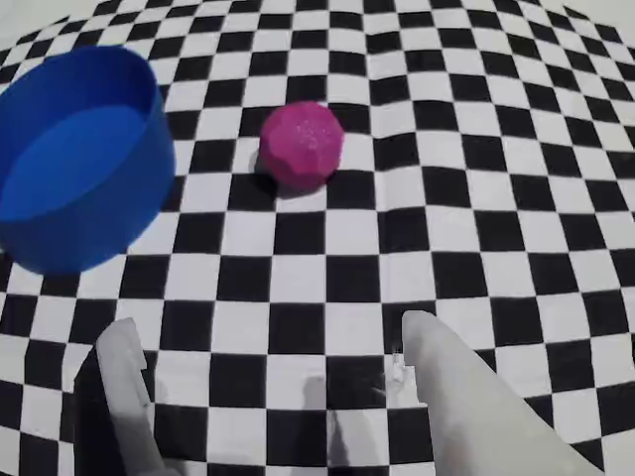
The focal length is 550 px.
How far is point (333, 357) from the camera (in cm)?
18.3
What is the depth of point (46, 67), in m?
0.21
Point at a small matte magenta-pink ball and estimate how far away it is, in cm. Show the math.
Position in the image: (301, 142)
Edge pixels: (301, 101), (301, 191)
Size in pixels = 191 − 101 = 90 px
Actual size ≈ 3.5 cm
Depth = focal length × actual size / size in pixels = 550 × 3.5 / 90 = 21.4 cm
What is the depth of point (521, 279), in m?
0.20
